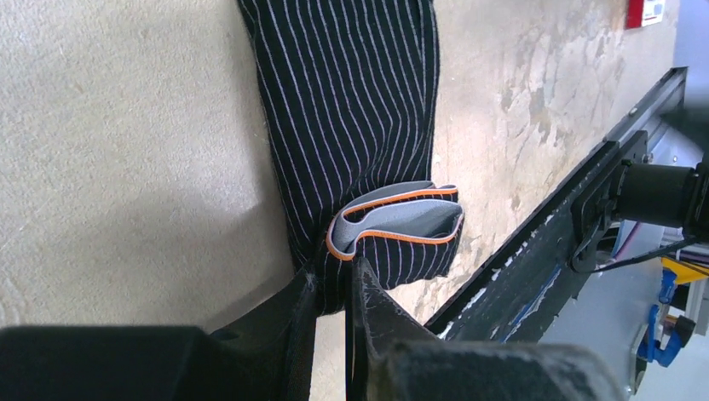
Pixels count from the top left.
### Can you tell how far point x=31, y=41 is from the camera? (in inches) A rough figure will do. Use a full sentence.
The distance from the camera to point x=31, y=41 is 4 in.

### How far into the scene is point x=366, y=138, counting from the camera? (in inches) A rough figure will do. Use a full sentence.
Along the camera's viewing axis, point x=366, y=138 is 6 in out.

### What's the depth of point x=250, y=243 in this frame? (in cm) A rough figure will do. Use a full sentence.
From the viewpoint of this photo, point x=250, y=243 is 14 cm away.

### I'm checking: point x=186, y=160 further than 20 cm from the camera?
no

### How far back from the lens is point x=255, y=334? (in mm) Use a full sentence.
The camera sees point x=255, y=334 at a depth of 73 mm.

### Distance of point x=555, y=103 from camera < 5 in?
no

